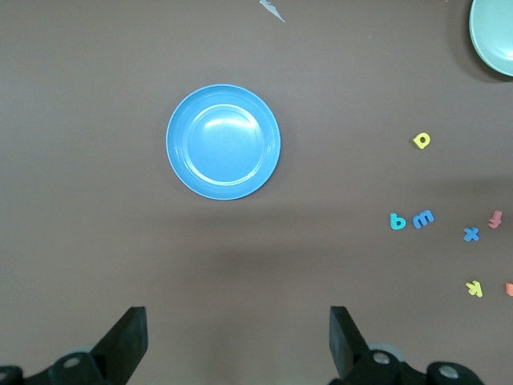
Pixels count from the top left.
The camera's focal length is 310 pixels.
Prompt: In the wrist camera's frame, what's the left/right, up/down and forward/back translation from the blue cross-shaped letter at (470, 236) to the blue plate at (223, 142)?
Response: Left by 46.7 cm, up by 17.2 cm and back by 3.3 cm.

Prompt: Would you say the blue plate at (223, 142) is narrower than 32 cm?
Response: Yes.

